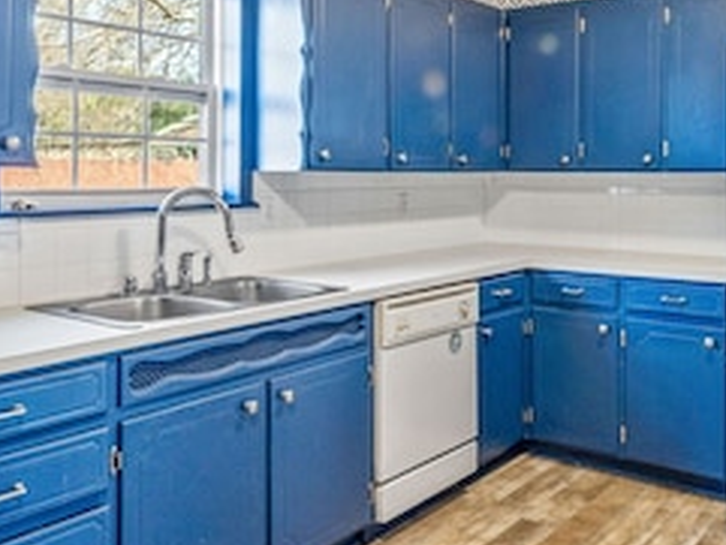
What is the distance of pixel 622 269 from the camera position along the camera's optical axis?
3.38 m

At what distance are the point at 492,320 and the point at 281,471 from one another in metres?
1.24

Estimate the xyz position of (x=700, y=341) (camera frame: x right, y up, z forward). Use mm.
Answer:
(1361, -272, 3148)

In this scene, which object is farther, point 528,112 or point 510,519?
point 528,112

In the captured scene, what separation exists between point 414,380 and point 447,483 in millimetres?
484

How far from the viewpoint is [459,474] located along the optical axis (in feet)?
10.7

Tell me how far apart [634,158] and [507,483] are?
5.15 feet

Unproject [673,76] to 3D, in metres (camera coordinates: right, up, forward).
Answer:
(1.42, 0.89, 3.48)

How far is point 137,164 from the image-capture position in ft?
9.75

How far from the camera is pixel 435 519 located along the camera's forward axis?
3.13m

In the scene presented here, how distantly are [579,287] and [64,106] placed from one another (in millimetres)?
2144

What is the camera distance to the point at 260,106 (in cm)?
317

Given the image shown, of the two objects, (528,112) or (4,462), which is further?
(528,112)

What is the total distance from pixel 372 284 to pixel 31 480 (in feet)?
4.16

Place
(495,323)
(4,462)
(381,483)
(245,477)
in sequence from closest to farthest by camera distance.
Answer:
(4,462)
(245,477)
(381,483)
(495,323)

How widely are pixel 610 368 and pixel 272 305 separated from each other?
167 cm

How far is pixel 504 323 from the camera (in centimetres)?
351

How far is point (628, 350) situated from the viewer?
11.0 ft

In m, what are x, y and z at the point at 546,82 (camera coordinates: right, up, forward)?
(0.94, 0.96, 3.94)

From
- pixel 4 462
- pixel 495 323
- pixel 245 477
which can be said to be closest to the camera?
pixel 4 462

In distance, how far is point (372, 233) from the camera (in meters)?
3.82

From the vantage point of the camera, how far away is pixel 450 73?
12.2ft
